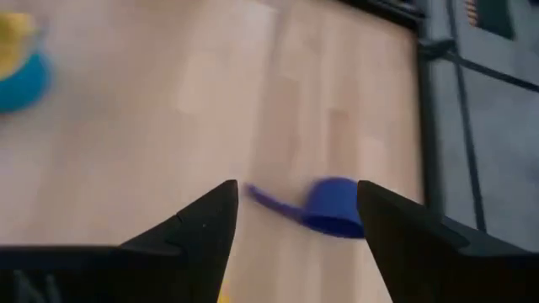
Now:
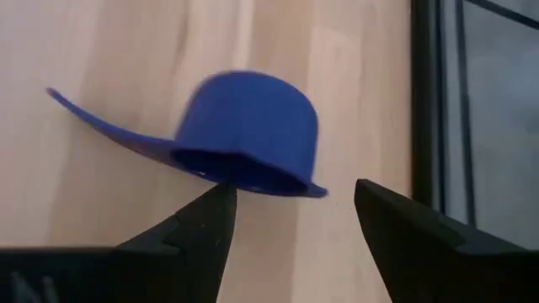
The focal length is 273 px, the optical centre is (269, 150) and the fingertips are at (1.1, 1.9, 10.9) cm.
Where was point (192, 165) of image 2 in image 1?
[316, 224]
